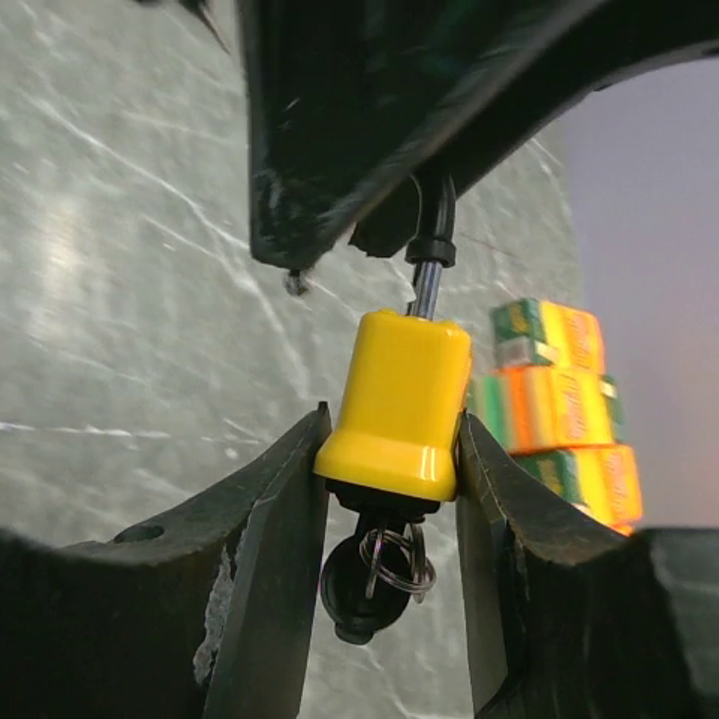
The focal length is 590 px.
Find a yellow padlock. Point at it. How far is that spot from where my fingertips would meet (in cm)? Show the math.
Where the fingertips would meet: pixel (391, 429), depth ≈ 14.9 cm
Yellow padlock: pixel (390, 442), depth ≈ 11.2 cm
Forward = object depth − fingertip depth = 11.2 − 14.9 = -3.7 cm
Right of the fingertips ≈ 0.1 cm
Down from the fingertips ≈ -0.2 cm
Straight-line distance = √(forward² + right² + down²) = √((-3.7)² + 0.1² + (-0.2)²) = 3.7 cm
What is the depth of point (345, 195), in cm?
11.0
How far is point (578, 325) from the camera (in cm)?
61.5
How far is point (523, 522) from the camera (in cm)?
8.1
